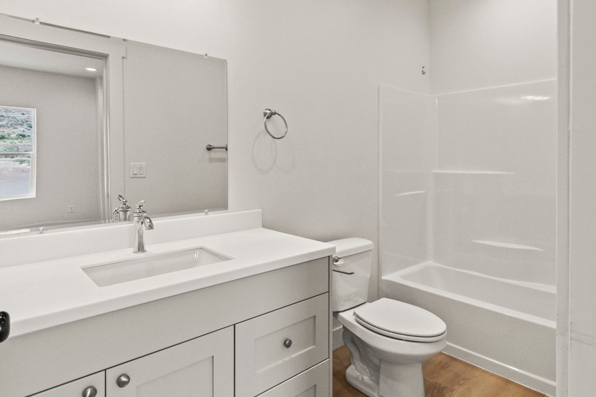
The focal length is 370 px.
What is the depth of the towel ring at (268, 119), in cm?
190.9
